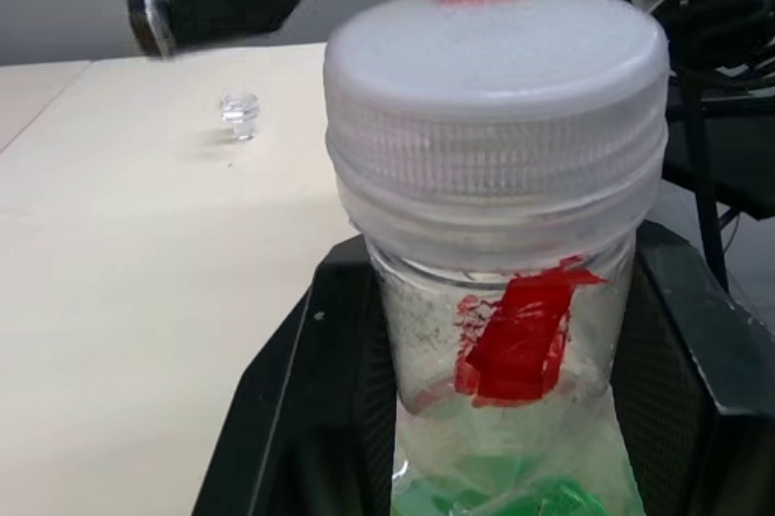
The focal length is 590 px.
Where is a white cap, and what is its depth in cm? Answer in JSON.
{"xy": [498, 121], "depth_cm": 5.2}
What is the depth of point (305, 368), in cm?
6.0
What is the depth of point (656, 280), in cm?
6.7
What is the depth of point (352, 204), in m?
0.063
